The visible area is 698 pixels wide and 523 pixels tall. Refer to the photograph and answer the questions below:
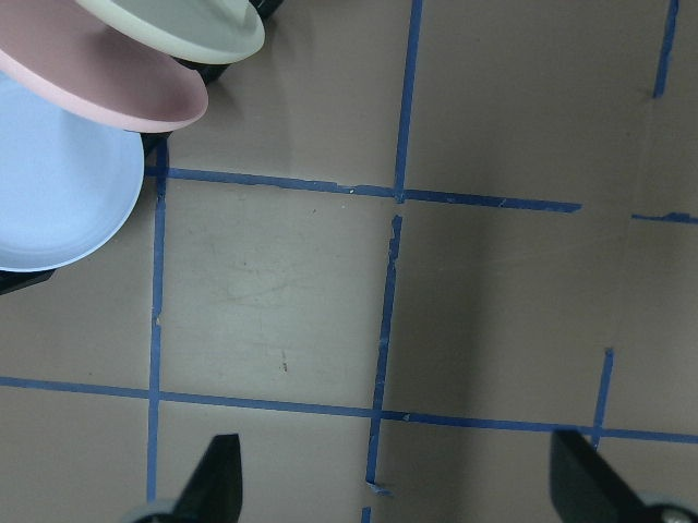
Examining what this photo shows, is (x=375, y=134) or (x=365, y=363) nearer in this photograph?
(x=375, y=134)

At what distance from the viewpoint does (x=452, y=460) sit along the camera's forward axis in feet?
1.837

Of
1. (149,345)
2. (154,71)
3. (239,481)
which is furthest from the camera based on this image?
(149,345)

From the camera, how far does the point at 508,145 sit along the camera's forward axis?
0.503 metres

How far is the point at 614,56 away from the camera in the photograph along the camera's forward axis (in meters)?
0.488

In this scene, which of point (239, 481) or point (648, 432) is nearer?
point (239, 481)

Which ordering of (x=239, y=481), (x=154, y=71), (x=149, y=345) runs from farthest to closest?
(x=149, y=345), (x=154, y=71), (x=239, y=481)

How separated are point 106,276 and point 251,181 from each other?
7.23 inches

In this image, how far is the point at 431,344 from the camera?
1.766ft

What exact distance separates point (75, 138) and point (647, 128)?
1.831 ft

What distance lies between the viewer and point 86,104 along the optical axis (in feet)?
1.115

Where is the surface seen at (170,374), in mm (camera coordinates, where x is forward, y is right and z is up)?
(544, -198, -123)

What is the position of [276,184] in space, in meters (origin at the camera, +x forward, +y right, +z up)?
(0.512, -0.078, 0.077)

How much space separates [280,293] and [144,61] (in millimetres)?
250

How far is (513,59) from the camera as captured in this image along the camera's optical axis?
19.30 inches

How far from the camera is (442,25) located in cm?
48.6

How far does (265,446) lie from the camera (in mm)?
558

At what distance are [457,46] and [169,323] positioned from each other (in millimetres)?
406

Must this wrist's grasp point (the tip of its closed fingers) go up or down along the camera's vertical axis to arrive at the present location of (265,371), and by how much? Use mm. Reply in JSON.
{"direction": "down", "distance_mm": 61}

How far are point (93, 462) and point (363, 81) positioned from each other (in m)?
0.507

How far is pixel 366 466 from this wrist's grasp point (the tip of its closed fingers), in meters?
0.436

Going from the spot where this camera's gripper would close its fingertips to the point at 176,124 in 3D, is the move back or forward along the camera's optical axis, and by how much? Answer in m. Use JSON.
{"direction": "forward", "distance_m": 0.230}

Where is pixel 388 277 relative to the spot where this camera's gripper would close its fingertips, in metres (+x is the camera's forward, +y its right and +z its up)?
(0.366, 0.025, 0.041)

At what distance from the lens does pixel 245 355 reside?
54.1cm

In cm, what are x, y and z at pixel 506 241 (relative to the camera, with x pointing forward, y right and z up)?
(51.9, 15.7, 2.0)

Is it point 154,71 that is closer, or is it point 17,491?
point 154,71

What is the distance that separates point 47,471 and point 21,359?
5.24 inches
